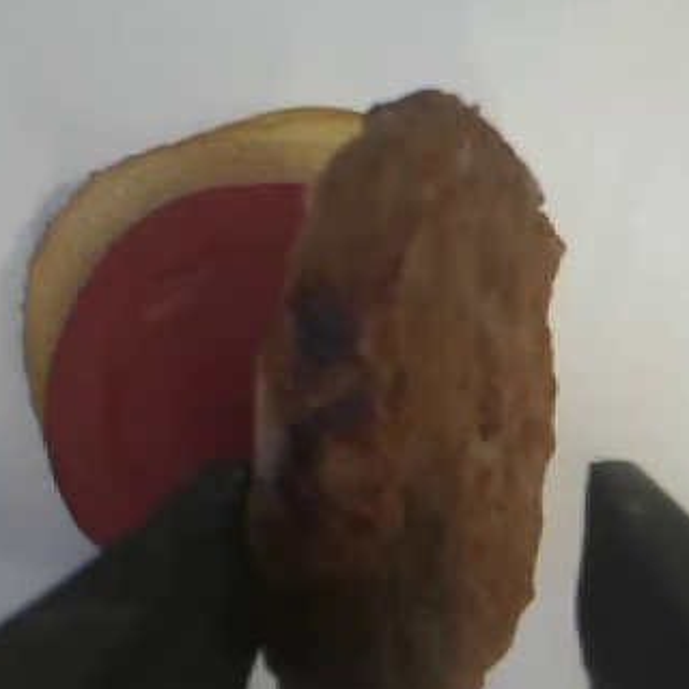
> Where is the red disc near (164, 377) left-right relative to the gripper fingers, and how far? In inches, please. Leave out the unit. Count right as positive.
-1.8
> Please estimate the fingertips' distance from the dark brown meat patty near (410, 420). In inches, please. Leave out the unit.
0.9
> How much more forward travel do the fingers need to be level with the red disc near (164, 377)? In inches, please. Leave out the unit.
2.5
